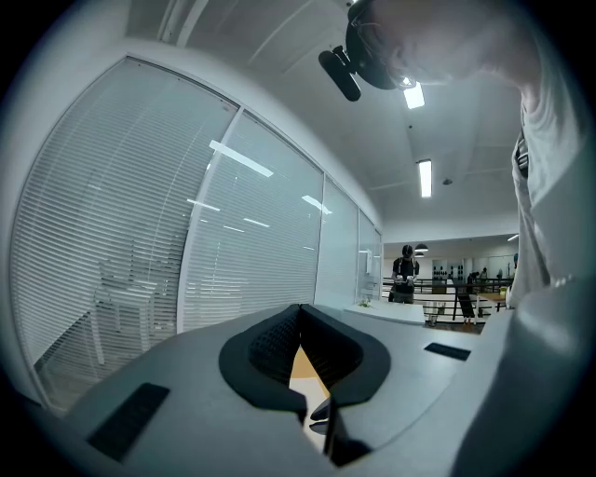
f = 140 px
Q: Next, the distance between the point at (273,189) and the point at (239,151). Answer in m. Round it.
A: 0.39 meters
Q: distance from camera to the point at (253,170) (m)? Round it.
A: 0.98 meters
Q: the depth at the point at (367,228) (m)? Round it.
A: 2.70 meters
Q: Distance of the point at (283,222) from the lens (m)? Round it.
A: 1.17 meters
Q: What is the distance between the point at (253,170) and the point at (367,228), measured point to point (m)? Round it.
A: 2.46 meters
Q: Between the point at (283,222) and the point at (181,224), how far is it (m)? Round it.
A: 0.74 meters
